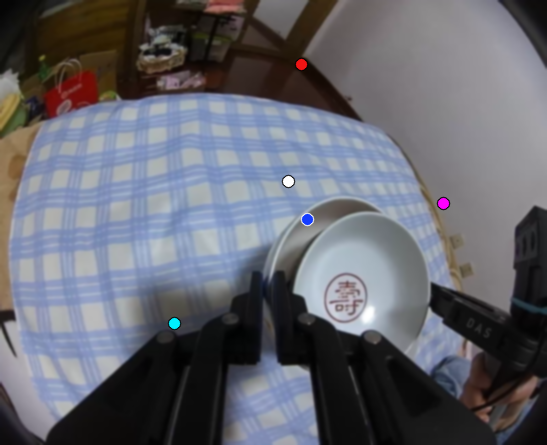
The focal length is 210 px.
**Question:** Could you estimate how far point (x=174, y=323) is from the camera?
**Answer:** 17.6 cm

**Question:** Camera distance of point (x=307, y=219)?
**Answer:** 14.5 cm

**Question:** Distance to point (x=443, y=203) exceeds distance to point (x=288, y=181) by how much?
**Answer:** 68.2 cm

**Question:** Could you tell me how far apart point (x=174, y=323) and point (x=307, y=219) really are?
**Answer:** 16.1 cm

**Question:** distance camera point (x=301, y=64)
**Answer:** 170.7 cm

